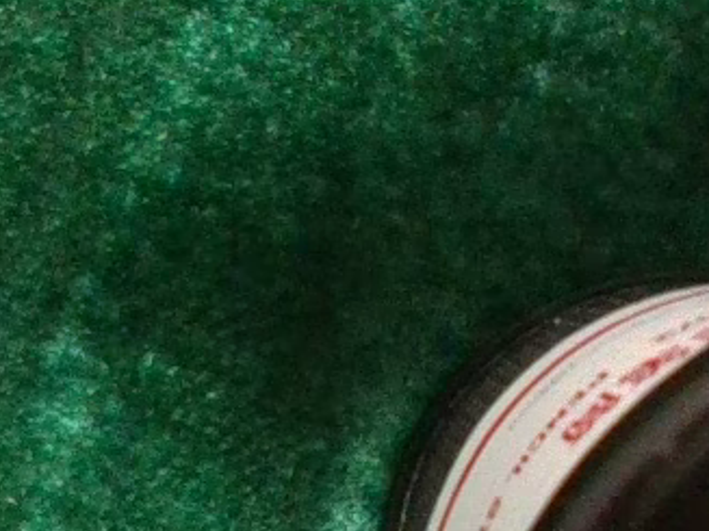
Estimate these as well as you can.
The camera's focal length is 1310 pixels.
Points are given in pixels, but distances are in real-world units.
dist point (x=343, y=321) to point (x=46, y=193)?

The distance from point (x=343, y=321) to point (x=46, y=193) is 44 mm.

Depth to point (x=170, y=404), please.

In this image, the depth of point (x=170, y=404) is roughly 180 mm.

Depth of point (x=343, y=321) from the viewer?

The distance from the camera to point (x=343, y=321) is 180 mm.

